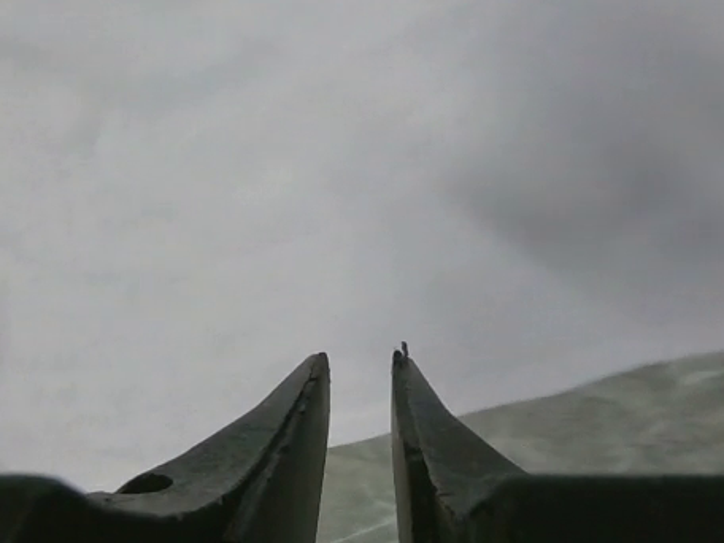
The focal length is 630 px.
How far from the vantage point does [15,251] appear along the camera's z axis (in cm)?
22.9

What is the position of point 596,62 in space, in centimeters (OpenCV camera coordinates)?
(7.1, -6.3, 18.7)

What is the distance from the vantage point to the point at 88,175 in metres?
0.212

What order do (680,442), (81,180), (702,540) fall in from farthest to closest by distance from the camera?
(680,442) > (81,180) > (702,540)

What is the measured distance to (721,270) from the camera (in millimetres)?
229

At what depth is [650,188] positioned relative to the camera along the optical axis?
0.210m

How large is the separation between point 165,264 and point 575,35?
15.8 cm

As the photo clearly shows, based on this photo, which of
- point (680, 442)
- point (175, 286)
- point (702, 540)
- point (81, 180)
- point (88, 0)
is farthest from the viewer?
point (680, 442)

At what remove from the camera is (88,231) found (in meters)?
0.224

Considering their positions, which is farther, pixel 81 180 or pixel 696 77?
pixel 81 180

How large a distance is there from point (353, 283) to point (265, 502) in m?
0.156

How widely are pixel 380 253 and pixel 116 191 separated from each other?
0.305ft

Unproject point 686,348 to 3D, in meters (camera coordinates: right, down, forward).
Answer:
(0.134, 0.032, 0.251)

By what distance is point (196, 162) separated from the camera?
208 millimetres

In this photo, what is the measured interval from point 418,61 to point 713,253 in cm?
13.1

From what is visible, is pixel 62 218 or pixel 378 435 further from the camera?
pixel 378 435

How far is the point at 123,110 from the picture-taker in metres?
0.199

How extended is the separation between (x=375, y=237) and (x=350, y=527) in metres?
0.178

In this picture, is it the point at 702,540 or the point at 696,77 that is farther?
the point at 696,77

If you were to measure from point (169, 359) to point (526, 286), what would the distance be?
14.7cm

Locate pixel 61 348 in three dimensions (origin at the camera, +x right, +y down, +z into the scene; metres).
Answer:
(-0.122, 0.031, 0.256)

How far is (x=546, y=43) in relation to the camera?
0.605 feet

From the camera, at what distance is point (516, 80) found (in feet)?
0.626
